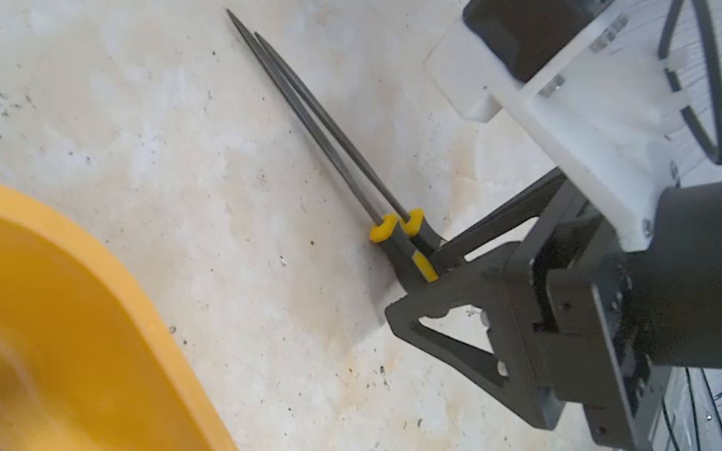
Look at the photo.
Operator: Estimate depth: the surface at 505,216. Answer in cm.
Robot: approximately 24.2 cm
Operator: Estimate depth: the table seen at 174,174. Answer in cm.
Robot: approximately 18.3 cm
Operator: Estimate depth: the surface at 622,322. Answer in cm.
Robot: approximately 17.6 cm
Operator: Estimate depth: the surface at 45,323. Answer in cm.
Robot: approximately 11.1 cm
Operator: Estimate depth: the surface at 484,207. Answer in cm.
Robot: approximately 36.7 cm
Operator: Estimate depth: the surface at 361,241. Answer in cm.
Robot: approximately 26.0 cm
